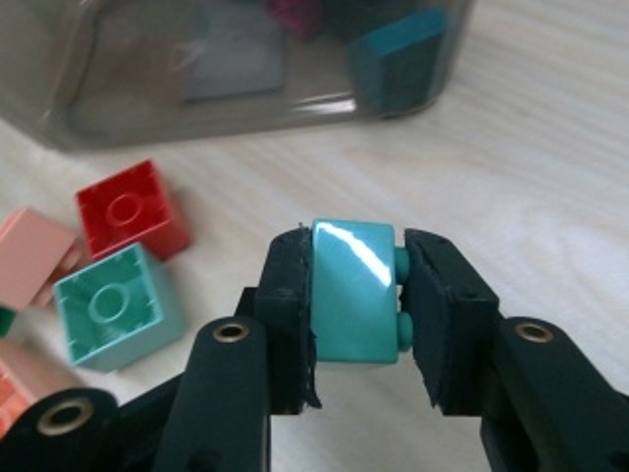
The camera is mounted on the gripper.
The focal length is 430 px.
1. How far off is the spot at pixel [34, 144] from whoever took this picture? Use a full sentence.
The camera is separated from the spot at pixel [34, 144] by 0.212 m.
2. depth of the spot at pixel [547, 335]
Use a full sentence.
The distance between the lens and the spot at pixel [547, 335] is 0.069 m.
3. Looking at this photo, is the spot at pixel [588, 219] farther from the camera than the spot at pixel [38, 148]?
no
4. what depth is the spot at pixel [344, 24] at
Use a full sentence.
The spot at pixel [344, 24] has a depth from the camera of 0.141 m.
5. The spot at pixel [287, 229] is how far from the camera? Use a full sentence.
Looking through the camera, the spot at pixel [287, 229] is about 0.171 m away.
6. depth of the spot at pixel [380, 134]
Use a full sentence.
The spot at pixel [380, 134] appears at a camera distance of 0.185 m.
